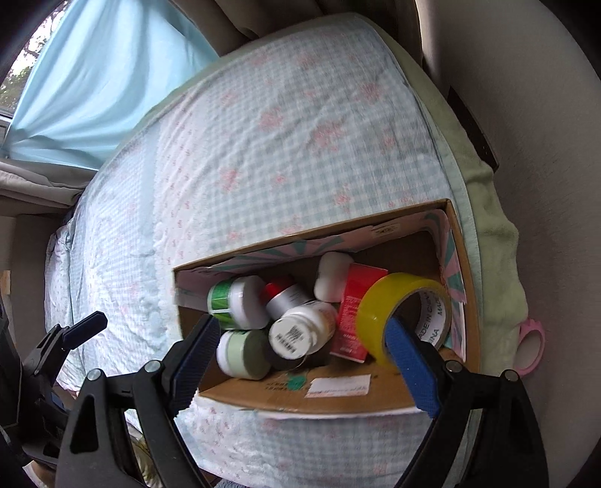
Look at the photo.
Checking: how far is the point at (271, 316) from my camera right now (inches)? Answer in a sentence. The point at (271, 316) lies at roughly 10.7 inches from the camera.
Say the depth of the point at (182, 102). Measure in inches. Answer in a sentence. The point at (182, 102) appears at a camera distance of 17.2 inches.
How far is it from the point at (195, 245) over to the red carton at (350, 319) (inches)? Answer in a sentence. Taking depth into account, the point at (195, 245) and the red carton at (350, 319) are 11.6 inches apart.
